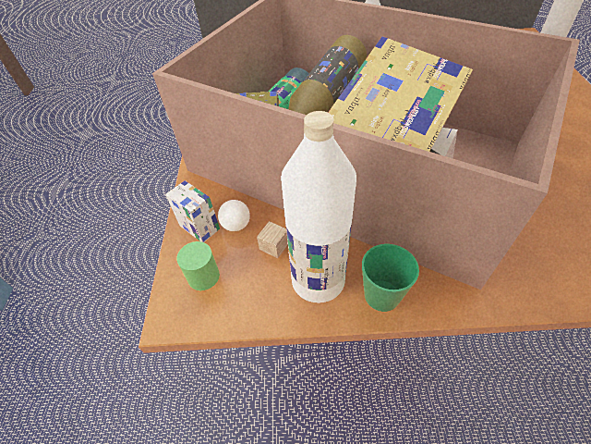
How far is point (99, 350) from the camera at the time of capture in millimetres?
1536

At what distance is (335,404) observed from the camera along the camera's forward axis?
4.481ft

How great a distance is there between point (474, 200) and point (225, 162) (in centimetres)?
43.0

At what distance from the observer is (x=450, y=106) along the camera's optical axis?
0.587m

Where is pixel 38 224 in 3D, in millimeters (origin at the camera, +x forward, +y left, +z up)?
(1985, 1363, -12)

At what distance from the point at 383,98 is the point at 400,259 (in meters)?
0.256

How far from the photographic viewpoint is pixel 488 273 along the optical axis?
55.5 centimetres

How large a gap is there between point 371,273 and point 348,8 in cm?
55.8

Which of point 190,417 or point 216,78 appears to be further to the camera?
point 190,417

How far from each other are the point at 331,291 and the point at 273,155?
237 mm

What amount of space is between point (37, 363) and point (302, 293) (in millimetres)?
1474

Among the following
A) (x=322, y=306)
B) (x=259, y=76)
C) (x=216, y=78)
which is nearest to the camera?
(x=322, y=306)

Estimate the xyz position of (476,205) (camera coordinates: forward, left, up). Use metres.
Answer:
(0.481, -0.232, 0.021)

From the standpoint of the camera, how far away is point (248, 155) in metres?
0.650

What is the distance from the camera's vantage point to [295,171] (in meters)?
0.411

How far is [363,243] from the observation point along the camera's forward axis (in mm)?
659

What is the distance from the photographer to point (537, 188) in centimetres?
42.5

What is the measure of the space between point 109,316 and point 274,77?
1281mm

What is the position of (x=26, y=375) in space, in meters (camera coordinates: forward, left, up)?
(1.484, 1.067, -0.606)

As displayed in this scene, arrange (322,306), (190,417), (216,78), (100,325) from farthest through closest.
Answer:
(100,325)
(190,417)
(216,78)
(322,306)

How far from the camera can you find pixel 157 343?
56.1 centimetres
